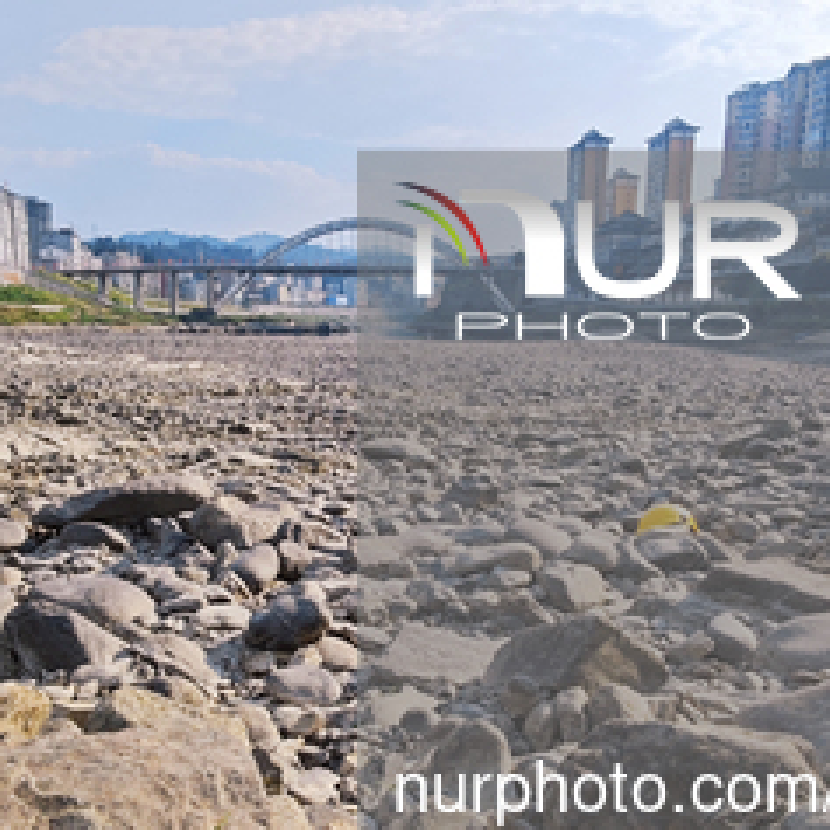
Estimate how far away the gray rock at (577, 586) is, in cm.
459.4
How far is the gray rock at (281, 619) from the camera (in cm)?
390.6
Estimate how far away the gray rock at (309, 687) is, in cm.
352.2
